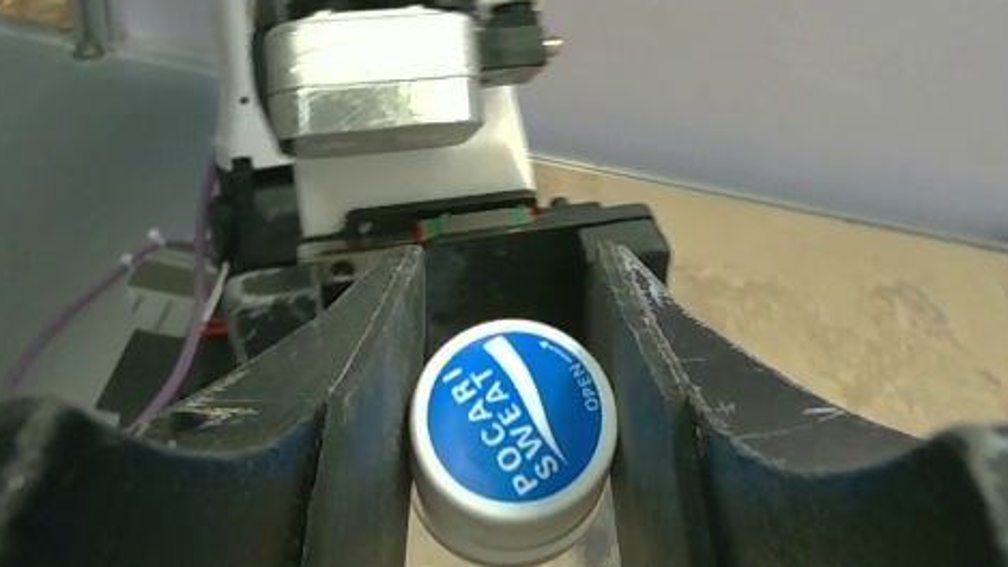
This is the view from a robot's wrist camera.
The span of the white cap at (514,411) from edge to edge is 3 centimeters.
